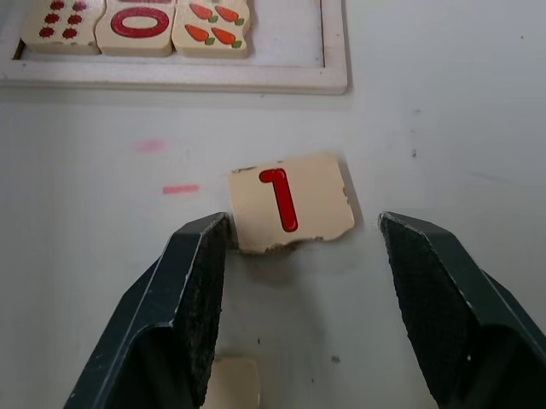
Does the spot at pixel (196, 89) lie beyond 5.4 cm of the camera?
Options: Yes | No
Yes
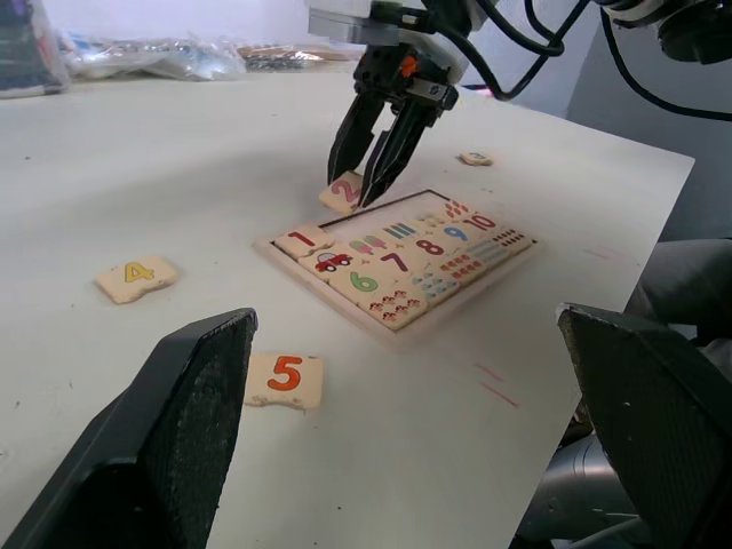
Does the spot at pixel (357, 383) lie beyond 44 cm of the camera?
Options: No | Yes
No
